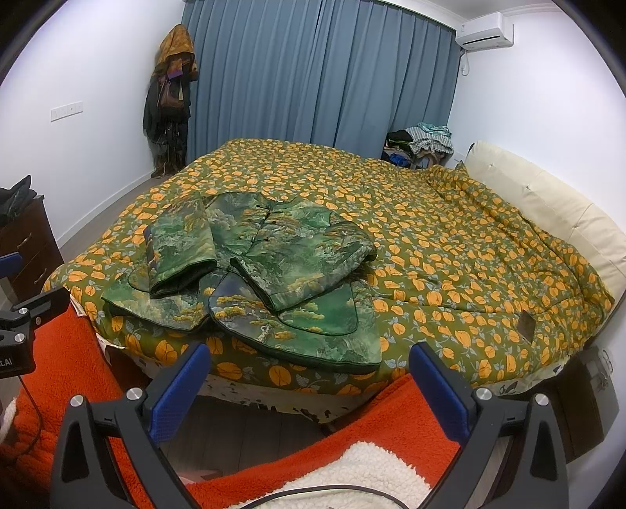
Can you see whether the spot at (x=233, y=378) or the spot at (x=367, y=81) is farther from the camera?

Between the spot at (x=233, y=378) and the spot at (x=367, y=81), the one lying at greater depth is the spot at (x=367, y=81).

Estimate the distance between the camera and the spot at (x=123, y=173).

Along the camera's viewing axis, the spot at (x=123, y=173) is 1.52 m out.

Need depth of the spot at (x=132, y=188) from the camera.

The depth of the spot at (x=132, y=188) is 1.72 m.

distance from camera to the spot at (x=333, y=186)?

The spot at (x=333, y=186) appears at a camera distance of 1.01 m.

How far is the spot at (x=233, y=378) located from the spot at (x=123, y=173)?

Going straight from the spot at (x=233, y=378) to the spot at (x=123, y=173) covers 2.21 m.

